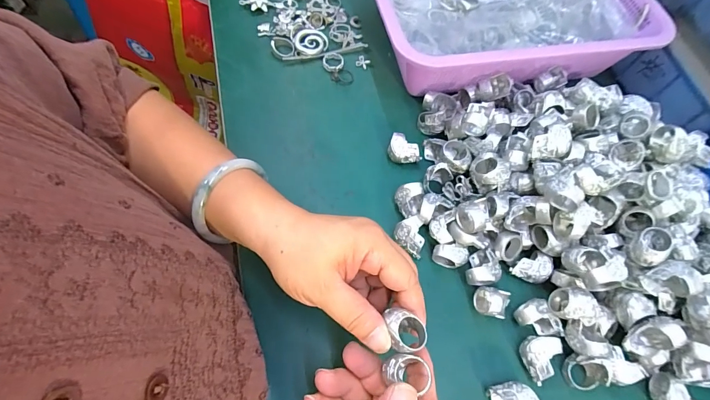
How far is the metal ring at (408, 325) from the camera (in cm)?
21.8
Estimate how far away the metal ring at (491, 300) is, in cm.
29.4
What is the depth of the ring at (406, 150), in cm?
35.3
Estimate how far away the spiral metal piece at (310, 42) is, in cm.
41.3
